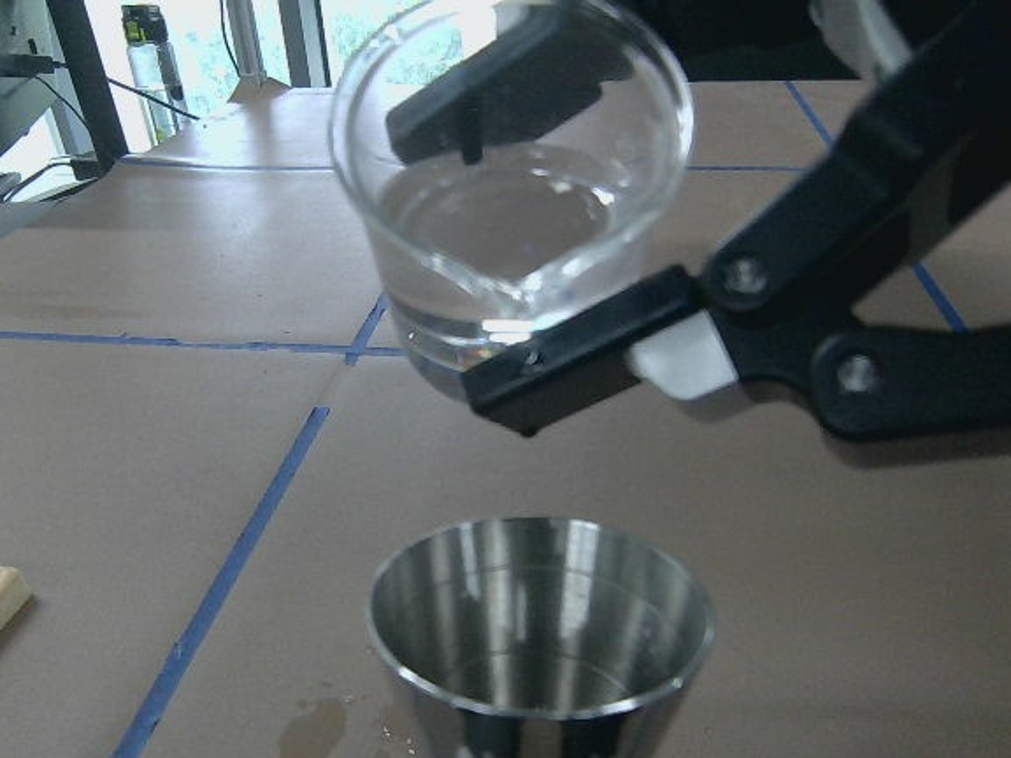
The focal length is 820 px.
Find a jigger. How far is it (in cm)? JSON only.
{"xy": [543, 648], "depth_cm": 19.2}
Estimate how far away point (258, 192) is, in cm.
85.7
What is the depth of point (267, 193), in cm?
85.0
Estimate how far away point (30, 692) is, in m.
0.333
